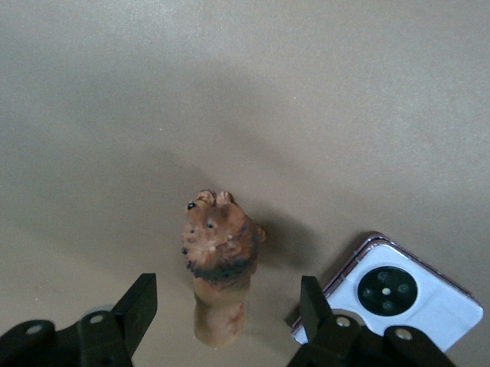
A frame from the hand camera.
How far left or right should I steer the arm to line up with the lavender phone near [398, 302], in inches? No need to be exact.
right 4
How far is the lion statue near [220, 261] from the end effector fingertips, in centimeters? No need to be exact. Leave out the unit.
6
